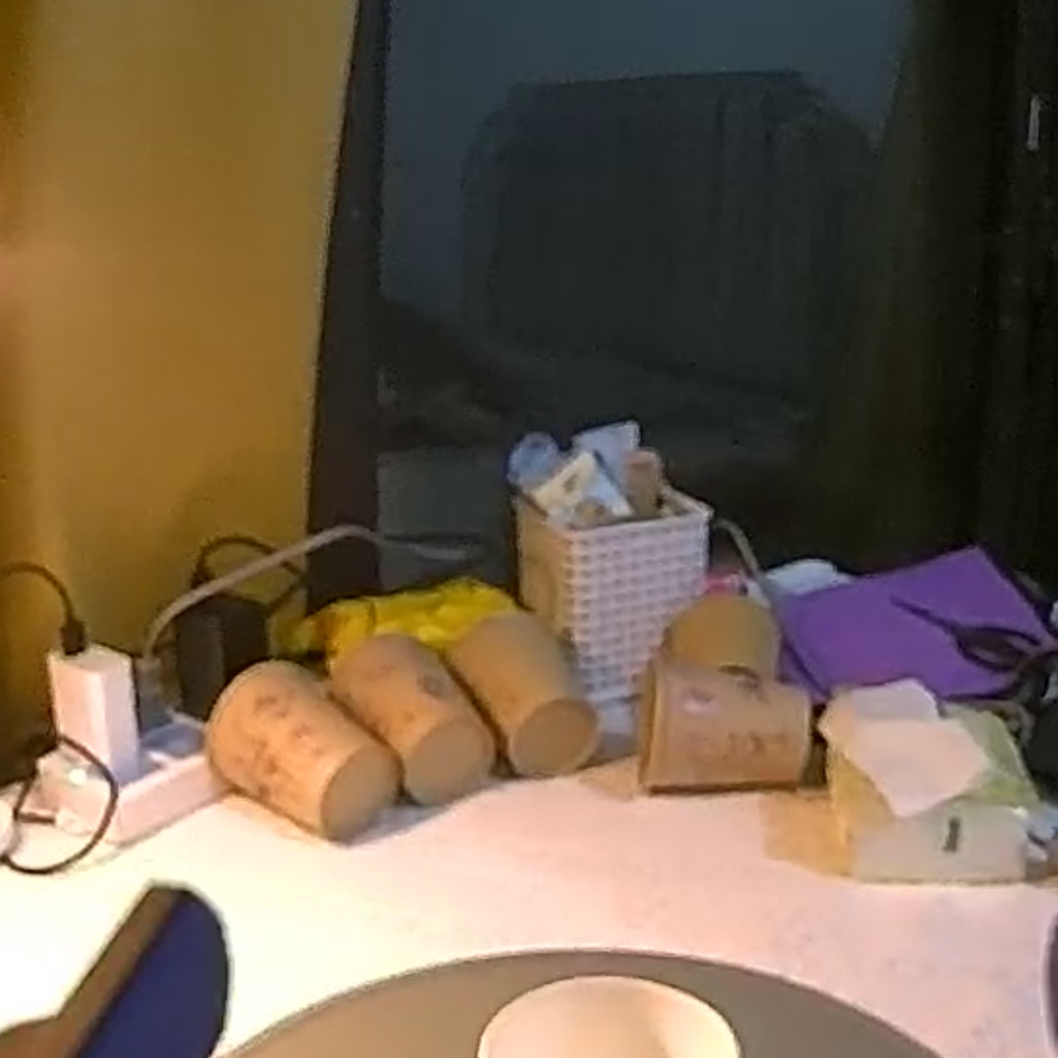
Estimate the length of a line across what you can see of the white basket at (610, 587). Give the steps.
Physical size ≈ 11.4 cm
Opposite edges: (613, 522), (622, 700)
Size in pixels = sqrt((622 - 613)^2 + (700 - 522)^2) = 178 px
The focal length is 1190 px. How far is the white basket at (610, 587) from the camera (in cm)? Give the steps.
Depth = focal length * physical size / size in pixels = 1190 * 11.4 / 178 = 76.2 cm
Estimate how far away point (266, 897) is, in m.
0.533
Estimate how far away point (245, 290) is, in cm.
60.8
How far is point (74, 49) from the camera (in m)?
0.490
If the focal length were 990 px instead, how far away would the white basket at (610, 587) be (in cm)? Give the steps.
Depth = focal length * physical size / size in pixels = 990 * 11.4 / 178 = 63.4 cm
